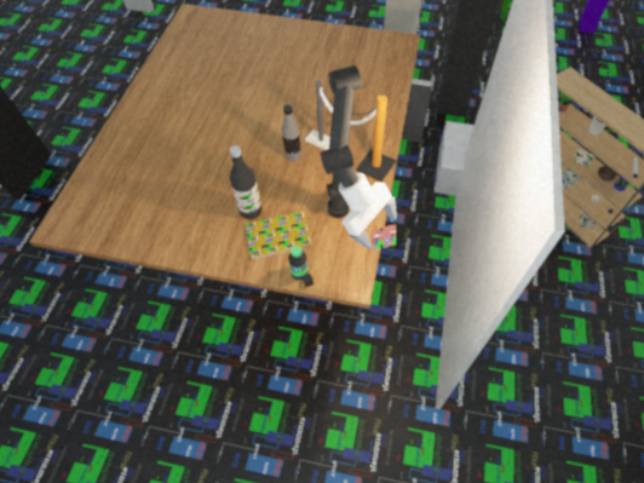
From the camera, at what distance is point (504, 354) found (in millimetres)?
2352

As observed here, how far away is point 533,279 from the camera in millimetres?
2551

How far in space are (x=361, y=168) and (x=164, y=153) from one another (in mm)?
719

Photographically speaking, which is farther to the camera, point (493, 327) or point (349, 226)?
point (493, 327)

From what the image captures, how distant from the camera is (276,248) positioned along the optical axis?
5.177 feet

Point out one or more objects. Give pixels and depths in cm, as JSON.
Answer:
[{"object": "bottle", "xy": [298, 263], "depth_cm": 144.6}, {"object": "book", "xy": [277, 235], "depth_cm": 160.4}, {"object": "card", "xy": [384, 237], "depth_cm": 127.8}]

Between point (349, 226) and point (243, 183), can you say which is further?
point (243, 183)

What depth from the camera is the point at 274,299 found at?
2.544 meters

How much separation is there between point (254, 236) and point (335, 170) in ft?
1.847

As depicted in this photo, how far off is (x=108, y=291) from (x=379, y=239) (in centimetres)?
183.9

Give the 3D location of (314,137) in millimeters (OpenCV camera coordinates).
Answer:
(-29, -384, 1818)

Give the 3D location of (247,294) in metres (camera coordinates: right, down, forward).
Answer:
(-0.379, 0.271, 2.563)

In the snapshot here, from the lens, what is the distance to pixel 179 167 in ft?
5.842

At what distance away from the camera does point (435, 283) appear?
255.7 cm

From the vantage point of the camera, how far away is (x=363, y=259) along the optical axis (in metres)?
1.561

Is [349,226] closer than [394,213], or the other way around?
[349,226]

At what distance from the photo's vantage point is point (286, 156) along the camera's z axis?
5.828 ft

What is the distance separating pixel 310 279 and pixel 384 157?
548 millimetres
